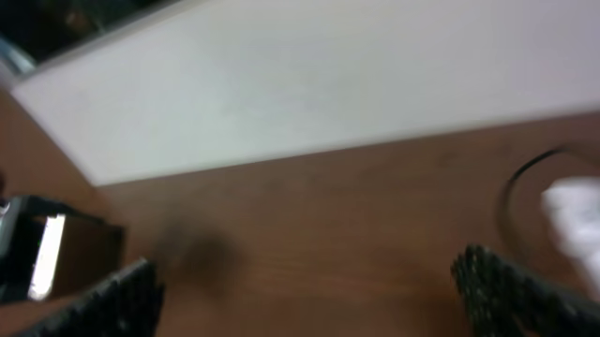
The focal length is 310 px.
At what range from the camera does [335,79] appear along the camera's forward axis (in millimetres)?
580

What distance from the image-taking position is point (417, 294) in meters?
0.343

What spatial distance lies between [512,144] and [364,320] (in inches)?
13.89

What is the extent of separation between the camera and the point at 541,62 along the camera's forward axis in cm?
48.0

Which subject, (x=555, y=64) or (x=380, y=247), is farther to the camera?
(x=555, y=64)

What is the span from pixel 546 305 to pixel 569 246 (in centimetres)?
36.1

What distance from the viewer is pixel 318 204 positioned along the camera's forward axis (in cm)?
52.0

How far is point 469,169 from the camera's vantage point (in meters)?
0.458

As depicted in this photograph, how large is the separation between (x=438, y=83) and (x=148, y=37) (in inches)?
22.35

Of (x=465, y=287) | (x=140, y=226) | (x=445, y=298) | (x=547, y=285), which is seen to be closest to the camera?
(x=547, y=285)

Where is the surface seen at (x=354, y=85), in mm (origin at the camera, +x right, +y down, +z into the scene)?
(110, -155, 579)

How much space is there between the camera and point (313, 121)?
0.642 m

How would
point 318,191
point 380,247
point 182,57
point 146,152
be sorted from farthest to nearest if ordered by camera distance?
point 146,152 > point 182,57 > point 318,191 > point 380,247

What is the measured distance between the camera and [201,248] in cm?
54.0

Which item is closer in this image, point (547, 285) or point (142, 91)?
point (547, 285)

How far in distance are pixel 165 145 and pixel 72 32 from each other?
33.8 centimetres

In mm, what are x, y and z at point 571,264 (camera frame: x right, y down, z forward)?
(282, 100, 310)

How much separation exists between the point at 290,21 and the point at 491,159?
400 millimetres

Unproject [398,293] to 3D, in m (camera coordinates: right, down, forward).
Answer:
(0.118, 0.147, 0.352)

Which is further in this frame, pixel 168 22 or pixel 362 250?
pixel 168 22

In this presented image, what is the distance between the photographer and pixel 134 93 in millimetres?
703

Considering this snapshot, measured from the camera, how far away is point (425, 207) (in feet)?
1.423

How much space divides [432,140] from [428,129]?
5.8 centimetres
